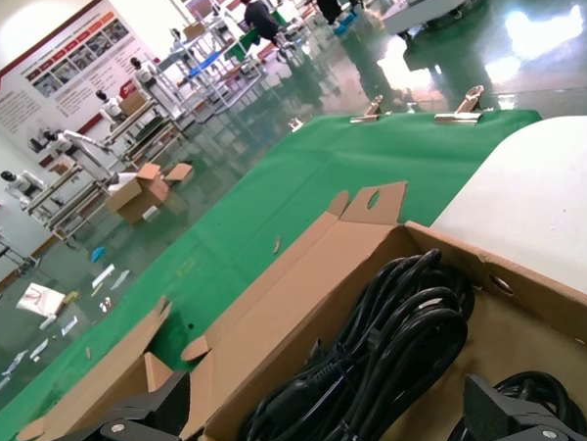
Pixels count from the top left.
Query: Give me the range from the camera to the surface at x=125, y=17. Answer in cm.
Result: 640.9cm.
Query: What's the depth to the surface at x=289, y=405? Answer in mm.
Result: The surface at x=289, y=405 sits about 268mm away.
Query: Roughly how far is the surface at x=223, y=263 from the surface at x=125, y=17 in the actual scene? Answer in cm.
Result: Approximately 724.6cm.
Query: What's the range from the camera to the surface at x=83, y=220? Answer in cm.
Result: Close to 645.2cm.
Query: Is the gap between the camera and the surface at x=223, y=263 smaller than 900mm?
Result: Yes
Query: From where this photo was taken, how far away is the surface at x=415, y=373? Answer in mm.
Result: Roughly 220mm.
